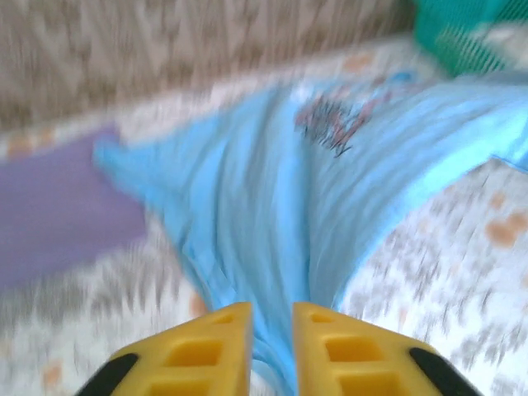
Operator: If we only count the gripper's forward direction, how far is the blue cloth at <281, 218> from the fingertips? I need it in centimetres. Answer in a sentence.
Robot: Moving straight along its axis, the tool tip reaches the level of the blue cloth at <281, 218> after 28.9 cm.
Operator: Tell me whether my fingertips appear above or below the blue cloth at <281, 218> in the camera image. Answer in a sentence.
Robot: The fingertips appear below the blue cloth at <281, 218> in the camera image.
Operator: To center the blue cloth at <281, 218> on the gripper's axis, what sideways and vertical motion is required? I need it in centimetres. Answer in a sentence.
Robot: The alignment correction needed for the blue cloth at <281, 218> in the gripper frame is 1.6 cm right and 13.0 cm down.
